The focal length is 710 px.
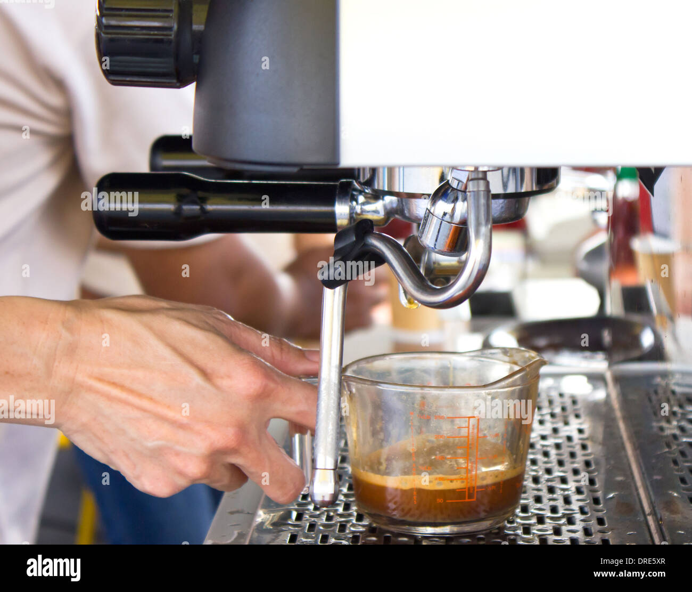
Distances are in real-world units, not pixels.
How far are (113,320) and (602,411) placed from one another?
1.42ft

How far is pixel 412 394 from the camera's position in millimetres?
425

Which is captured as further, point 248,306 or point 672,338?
point 248,306

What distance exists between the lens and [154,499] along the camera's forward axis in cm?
103

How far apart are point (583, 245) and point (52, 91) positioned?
1.03m

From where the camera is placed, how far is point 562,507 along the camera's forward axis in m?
0.48

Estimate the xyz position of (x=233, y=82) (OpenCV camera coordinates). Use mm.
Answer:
(-49, -93, 312)

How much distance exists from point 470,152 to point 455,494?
221mm

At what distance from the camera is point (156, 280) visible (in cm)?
97

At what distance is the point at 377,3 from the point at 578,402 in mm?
473

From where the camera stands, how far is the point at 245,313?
1049mm

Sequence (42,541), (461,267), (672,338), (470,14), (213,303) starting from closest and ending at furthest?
(470,14) → (461,267) → (672,338) → (213,303) → (42,541)

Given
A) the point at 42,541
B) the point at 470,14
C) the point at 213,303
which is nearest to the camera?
the point at 470,14

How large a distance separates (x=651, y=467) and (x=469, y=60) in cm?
36

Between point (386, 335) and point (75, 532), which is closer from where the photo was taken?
point (386, 335)

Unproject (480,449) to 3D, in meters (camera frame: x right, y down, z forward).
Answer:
(0.08, 0.09, 0.44)

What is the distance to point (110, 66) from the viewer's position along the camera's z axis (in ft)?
1.13

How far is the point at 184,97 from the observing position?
86 cm

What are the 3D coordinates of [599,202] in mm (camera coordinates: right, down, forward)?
(268, -99, 756)

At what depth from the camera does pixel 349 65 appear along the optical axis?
0.98 feet

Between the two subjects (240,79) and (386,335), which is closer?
(240,79)

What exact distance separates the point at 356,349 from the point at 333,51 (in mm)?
704

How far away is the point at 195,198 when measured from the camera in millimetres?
421
